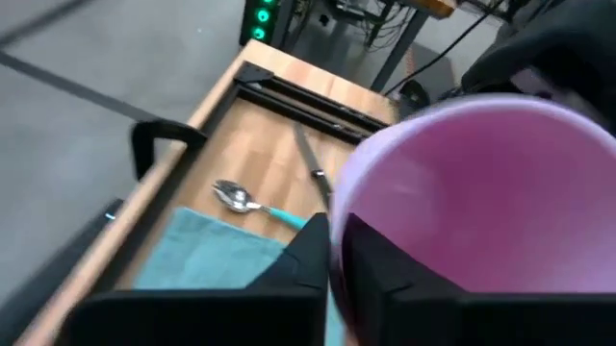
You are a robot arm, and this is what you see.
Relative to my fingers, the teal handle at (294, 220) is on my left.
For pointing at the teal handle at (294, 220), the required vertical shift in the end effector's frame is down.
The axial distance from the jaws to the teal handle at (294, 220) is 28.9 centimetres.
